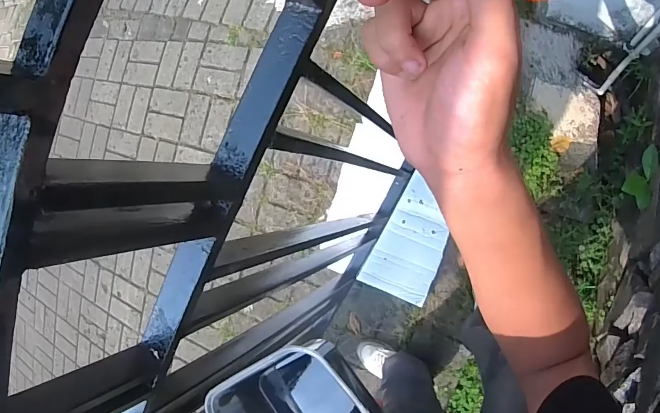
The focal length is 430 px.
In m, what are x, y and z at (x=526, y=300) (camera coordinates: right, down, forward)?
(0.136, 0.061, 0.265)

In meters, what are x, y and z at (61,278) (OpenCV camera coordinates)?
(-1.374, 0.358, 1.863)

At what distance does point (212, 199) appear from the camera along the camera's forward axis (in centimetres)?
35.5

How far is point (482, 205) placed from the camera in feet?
0.708

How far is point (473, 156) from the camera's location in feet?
0.622

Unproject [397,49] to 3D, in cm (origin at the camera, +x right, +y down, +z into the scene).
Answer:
(3.3, -7.3, 18.9)

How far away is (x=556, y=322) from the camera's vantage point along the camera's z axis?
27.0 cm

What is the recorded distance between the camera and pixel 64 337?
1.907 m

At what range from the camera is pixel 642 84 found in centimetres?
108.9

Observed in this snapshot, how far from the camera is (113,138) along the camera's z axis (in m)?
1.719

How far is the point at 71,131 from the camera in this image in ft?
6.054

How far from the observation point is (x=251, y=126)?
0.340 metres

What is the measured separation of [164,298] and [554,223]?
3.835 feet

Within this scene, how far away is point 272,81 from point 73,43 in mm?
198
